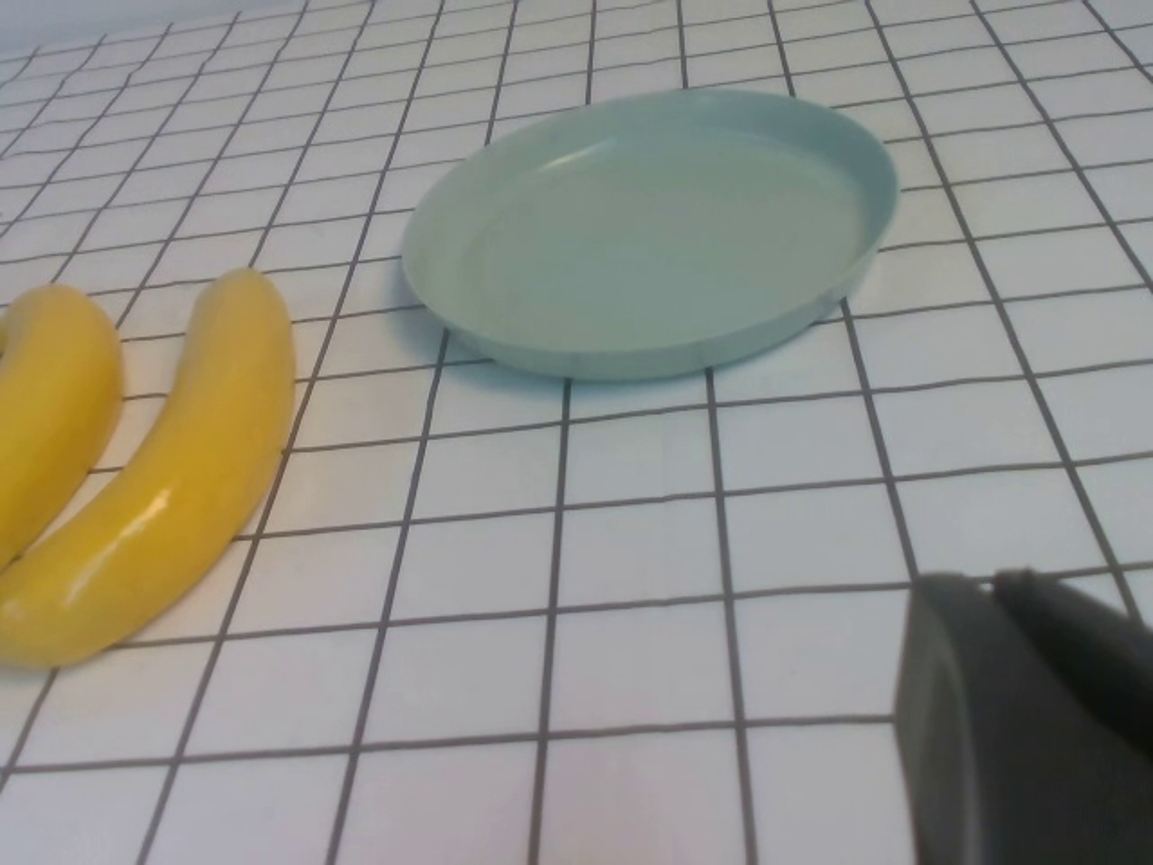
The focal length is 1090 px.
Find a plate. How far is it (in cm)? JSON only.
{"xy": [667, 233], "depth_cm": 48.6}
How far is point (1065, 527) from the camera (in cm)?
32.1
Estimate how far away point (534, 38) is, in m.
0.71
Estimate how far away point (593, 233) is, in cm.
49.8
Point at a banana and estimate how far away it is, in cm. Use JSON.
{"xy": [146, 539], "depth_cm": 34.0}
